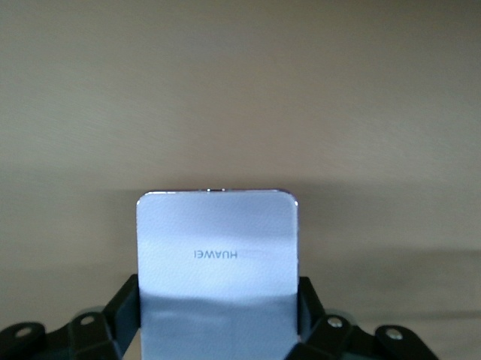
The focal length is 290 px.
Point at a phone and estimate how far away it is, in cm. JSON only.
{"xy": [218, 249], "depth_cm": 13.4}
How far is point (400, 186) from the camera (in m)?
0.20
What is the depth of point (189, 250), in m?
0.13
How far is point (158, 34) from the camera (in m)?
0.18
